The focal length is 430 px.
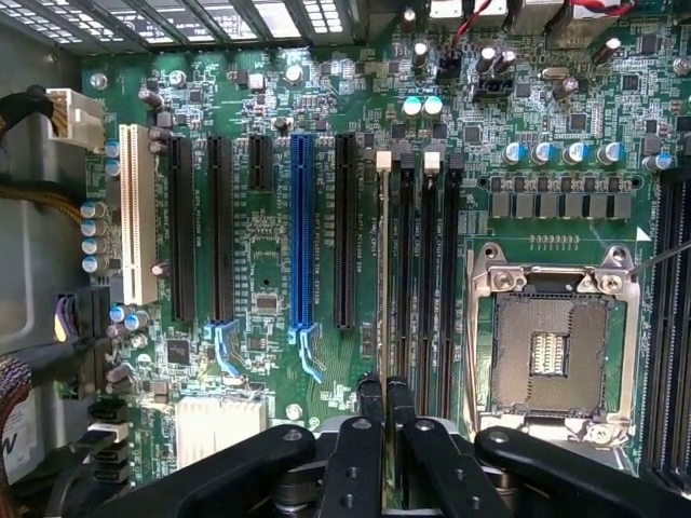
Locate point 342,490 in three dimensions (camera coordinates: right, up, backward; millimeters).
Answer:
(0, -42, -77)

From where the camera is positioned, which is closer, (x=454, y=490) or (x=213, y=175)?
(x=454, y=490)

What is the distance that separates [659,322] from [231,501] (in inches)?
7.54

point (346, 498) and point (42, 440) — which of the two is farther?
point (42, 440)

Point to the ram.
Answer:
(385, 271)

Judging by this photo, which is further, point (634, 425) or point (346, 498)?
point (634, 425)

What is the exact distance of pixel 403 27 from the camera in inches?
7.45

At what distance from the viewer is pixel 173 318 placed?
0.680ft

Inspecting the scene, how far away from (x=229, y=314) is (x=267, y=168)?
7.4cm

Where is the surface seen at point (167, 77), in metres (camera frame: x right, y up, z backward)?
(-0.087, 0.092, -0.207)

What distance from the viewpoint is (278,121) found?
0.201 m

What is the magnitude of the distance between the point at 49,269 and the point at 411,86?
19.3cm

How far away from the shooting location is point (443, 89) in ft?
0.634

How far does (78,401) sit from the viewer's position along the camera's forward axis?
0.221 metres

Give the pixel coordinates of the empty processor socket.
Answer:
(551,345)

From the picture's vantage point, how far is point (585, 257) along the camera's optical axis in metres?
0.191

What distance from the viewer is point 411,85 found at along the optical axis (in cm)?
19.5

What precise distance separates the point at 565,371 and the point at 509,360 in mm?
26

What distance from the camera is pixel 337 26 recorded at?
0.179m
